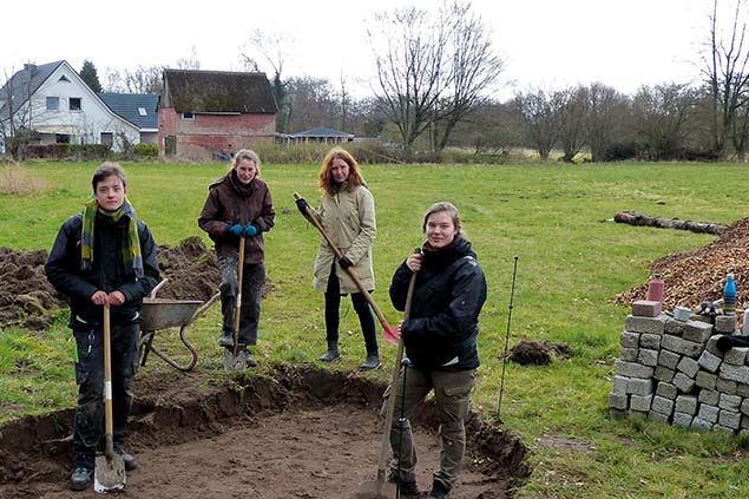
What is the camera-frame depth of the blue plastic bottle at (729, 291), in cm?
576.2
